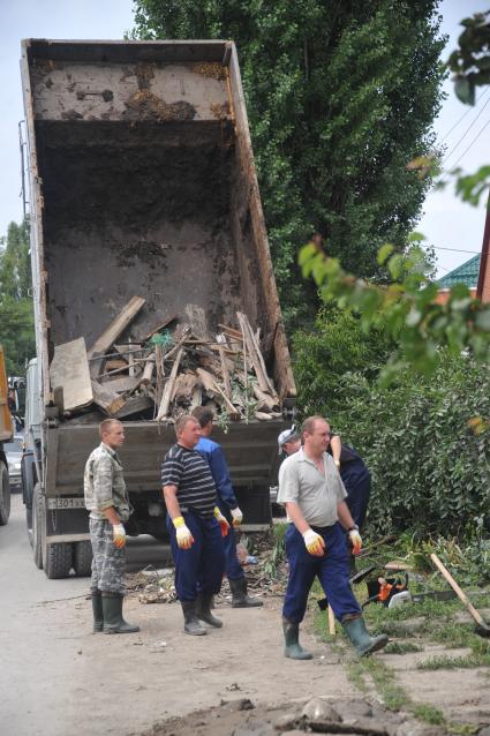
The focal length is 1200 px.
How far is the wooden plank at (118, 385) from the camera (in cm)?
1175.8
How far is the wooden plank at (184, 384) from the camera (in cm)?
1149.2
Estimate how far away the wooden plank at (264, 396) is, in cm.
1144.5
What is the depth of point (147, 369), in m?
11.734
